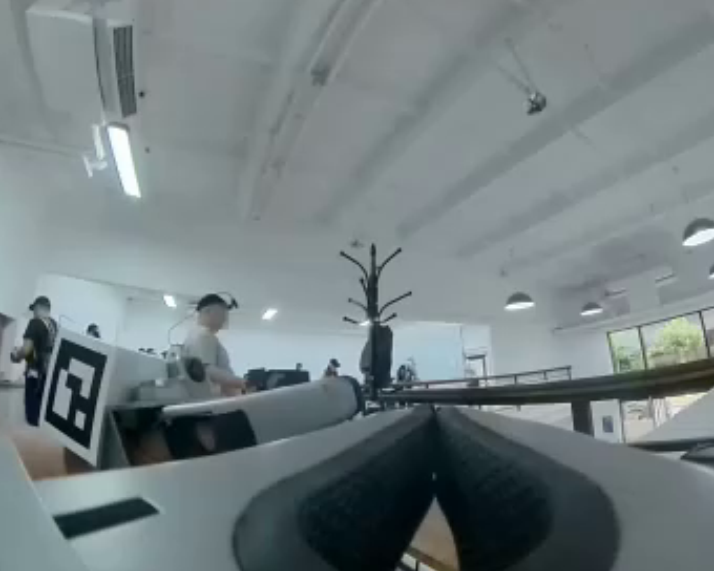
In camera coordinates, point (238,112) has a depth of 3.68 m.
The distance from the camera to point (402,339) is 8.30 m.
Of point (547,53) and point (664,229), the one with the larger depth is point (664,229).
